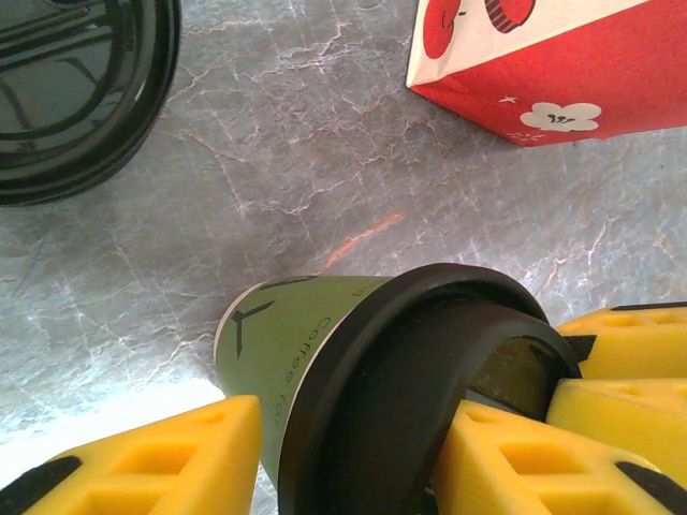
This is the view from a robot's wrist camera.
Query: If the robot grabbed at the view's centre and missed the black lid at x=87, y=64, which way should the next attempt move, left or right?
Result: left
Query: Pushing it toward the image centre, which direction does the black lid at x=87, y=64 go: left or right?
Result: right
